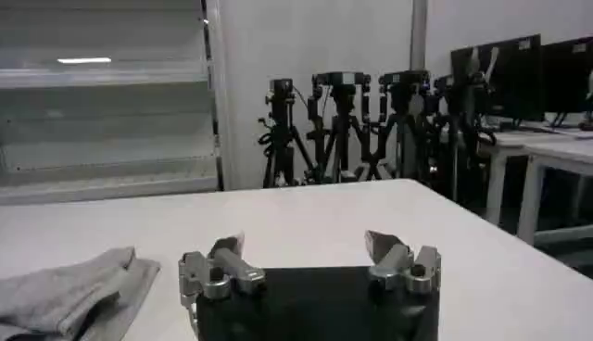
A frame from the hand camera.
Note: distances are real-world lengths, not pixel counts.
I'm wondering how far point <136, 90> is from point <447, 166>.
4.6 feet.

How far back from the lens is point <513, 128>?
5.2 feet.

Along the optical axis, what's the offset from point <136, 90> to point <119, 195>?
-0.9 feet.

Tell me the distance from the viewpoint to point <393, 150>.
5.1 feet.

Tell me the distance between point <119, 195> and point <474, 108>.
4.8 feet.

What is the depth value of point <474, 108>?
4.4 feet.

